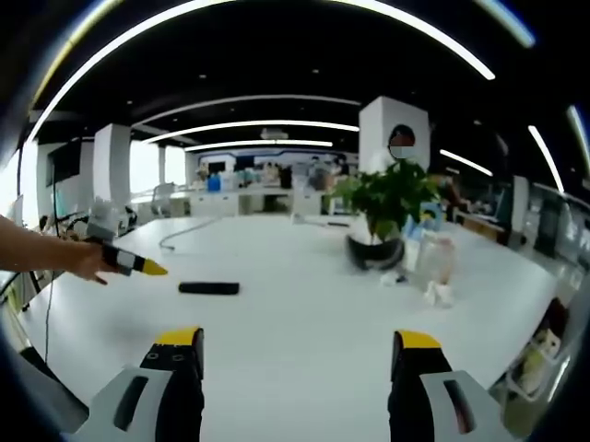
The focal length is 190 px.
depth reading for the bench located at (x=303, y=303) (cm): 38
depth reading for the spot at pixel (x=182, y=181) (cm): 531
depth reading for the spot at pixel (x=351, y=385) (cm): 20
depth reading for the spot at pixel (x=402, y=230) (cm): 50
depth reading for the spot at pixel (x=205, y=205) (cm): 262
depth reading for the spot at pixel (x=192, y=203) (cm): 259
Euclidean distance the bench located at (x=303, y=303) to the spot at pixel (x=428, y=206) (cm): 40
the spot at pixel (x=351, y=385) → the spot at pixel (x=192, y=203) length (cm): 299
